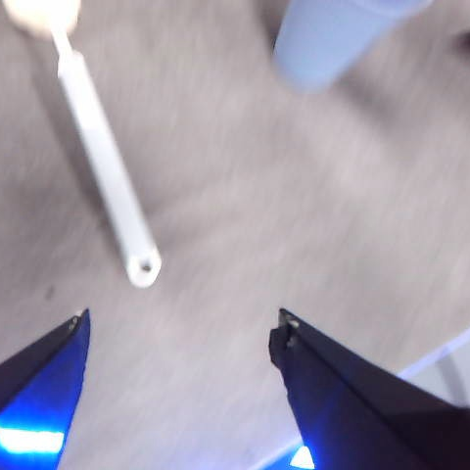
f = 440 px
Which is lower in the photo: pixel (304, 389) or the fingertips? pixel (304, 389)
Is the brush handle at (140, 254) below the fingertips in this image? no
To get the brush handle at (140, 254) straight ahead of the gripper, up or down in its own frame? down
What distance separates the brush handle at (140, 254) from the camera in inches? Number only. 11.7
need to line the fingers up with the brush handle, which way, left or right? left
